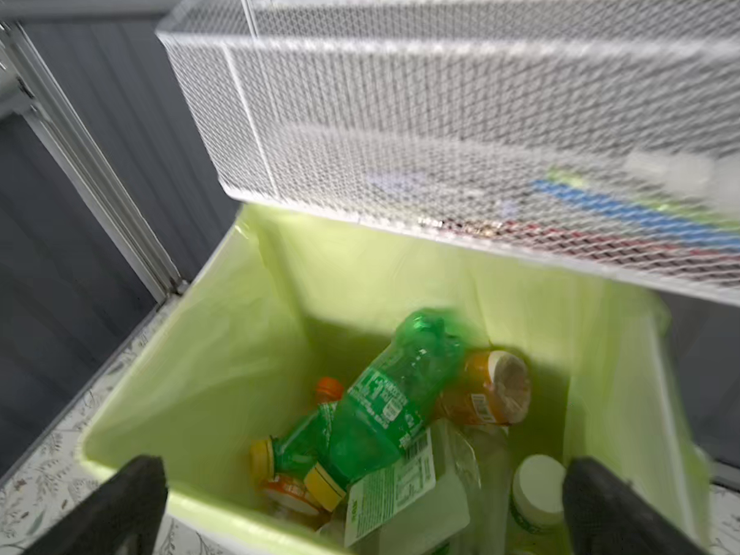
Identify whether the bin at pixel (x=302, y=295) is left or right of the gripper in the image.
Left!

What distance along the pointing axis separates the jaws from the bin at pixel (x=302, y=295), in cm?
Approximately 27.6 centimeters.

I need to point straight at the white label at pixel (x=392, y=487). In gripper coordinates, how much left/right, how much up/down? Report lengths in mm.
The in-plane displacement from the gripper axis to the white label at pixel (x=392, y=487) amounts to 22 millimeters right and 187 millimeters down.

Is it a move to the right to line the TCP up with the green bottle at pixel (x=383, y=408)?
yes

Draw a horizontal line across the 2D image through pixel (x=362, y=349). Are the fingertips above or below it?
The fingertips appear below pixel (x=362, y=349) in the 2D image.

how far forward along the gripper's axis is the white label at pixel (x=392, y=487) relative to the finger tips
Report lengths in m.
The white label at pixel (x=392, y=487): 0.126 meters.

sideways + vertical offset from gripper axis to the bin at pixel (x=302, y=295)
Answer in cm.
To line the gripper up with the bin at pixel (x=302, y=295) in its own frame, it should move 5.7 centimeters left and 13.4 centimeters down.

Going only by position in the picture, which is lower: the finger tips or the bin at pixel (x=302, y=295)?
The finger tips are lower in the picture.

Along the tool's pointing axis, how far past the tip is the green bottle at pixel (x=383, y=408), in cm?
The green bottle at pixel (x=383, y=408) is 16.6 centimeters ahead.

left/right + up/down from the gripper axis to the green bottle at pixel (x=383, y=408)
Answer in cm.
To line the gripper up with the green bottle at pixel (x=383, y=408) in its own frame, it should move 1.7 centimeters right and 15.7 centimeters down.

